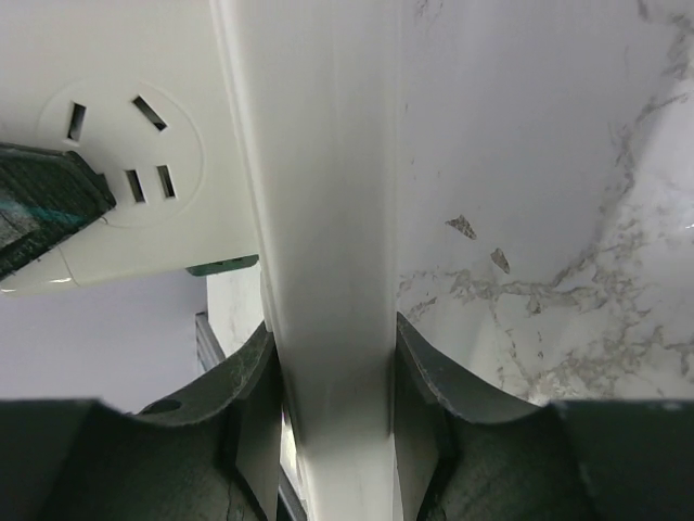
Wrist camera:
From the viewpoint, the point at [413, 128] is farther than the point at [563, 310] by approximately 4.1 centimetres.
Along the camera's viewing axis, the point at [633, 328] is 11.1 centimetres out.
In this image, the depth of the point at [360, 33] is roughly 6.8 centimetres.
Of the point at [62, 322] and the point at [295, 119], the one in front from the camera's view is the point at [295, 119].
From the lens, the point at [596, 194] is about 11.3 centimetres away.
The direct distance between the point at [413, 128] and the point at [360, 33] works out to 10.4 centimetres.
